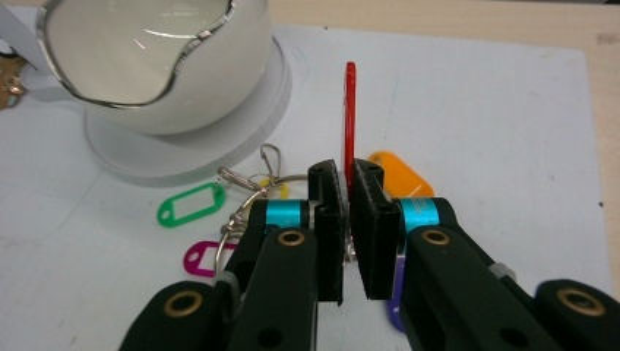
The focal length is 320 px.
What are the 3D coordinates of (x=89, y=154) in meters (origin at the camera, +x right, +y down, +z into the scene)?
(-0.173, -0.016, 0.248)

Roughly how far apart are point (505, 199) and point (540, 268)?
4.0cm

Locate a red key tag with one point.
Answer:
(350, 122)

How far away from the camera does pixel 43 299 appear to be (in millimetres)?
196

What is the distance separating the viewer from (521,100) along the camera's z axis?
21.7 centimetres

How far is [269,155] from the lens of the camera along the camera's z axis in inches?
8.79

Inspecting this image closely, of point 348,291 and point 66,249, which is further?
point 66,249

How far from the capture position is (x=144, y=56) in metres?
0.231

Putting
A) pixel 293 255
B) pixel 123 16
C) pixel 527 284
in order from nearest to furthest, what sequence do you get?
pixel 293 255
pixel 527 284
pixel 123 16

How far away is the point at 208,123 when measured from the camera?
20.5cm

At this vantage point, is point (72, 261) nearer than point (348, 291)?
No

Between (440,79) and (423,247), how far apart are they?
0.668 ft

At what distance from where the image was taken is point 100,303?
0.189 metres

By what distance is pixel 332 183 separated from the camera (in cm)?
9.7

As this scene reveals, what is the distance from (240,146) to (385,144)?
0.098 m

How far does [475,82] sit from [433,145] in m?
0.065

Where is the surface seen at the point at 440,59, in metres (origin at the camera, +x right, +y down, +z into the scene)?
(0.101, -0.090, 0.245)

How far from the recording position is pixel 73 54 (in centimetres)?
19.5
